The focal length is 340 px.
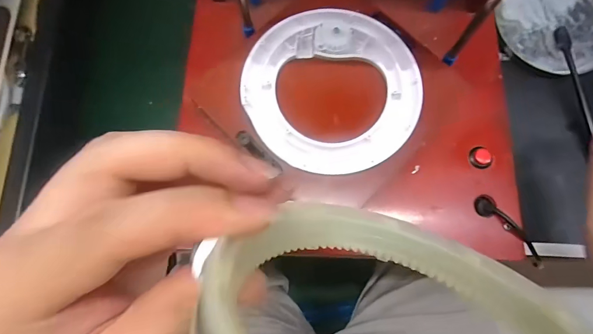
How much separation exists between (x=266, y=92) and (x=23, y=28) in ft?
0.678

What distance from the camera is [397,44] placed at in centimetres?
26.3

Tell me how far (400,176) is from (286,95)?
11.3 centimetres

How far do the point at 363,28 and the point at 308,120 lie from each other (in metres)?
0.088

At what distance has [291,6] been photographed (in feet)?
0.955

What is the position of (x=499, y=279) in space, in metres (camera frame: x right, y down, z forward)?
(0.081, 0.045, 0.135)

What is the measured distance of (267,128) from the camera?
0.839ft

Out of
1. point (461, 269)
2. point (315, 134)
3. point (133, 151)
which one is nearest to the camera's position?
point (133, 151)

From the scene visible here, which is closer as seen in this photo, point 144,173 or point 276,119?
point 144,173

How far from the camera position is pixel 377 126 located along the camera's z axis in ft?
0.818

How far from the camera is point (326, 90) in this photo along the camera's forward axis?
10.32 inches

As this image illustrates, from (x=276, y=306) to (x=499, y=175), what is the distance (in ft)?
1.315

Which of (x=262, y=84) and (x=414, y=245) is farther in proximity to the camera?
(x=262, y=84)

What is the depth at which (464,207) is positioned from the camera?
0.270 meters

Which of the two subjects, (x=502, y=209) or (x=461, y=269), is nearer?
(x=461, y=269)

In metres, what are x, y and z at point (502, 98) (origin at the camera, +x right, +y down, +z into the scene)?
(0.178, -0.060, 0.286)

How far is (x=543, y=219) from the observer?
12.52 inches

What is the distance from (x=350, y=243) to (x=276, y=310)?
434 millimetres

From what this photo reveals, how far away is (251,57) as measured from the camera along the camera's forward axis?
0.870 feet

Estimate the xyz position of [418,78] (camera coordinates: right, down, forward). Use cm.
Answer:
(9.4, -6.8, 25.5)

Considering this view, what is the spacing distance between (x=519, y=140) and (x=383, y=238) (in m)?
0.267

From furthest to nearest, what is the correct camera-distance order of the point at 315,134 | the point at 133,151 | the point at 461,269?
the point at 315,134 > the point at 461,269 > the point at 133,151

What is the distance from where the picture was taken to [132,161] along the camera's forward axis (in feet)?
0.398
